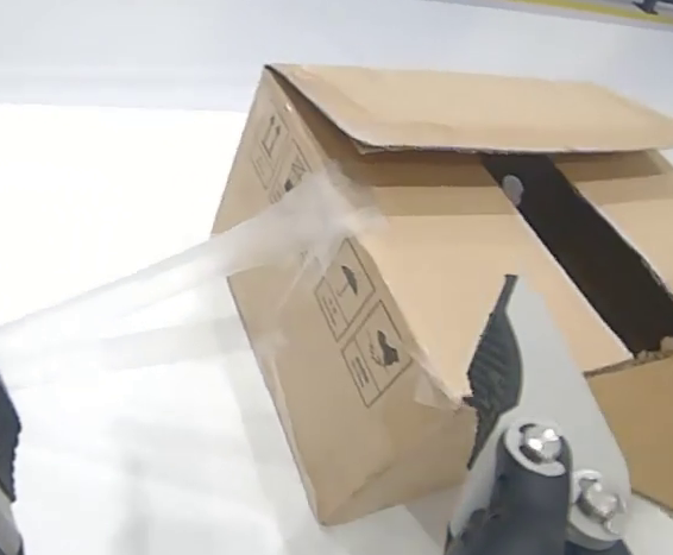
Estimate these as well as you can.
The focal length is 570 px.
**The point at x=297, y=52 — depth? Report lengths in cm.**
The point at x=297, y=52 sits about 201.6 cm away.

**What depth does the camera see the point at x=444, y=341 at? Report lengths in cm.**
Estimated at 25.9 cm.

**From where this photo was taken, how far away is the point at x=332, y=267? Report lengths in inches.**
That's 11.9 in.

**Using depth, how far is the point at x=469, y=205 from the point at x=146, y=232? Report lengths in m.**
I'd say 0.246 m.

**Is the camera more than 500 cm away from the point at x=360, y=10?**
Nope.

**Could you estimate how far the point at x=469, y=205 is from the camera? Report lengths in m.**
Estimated at 0.332 m.

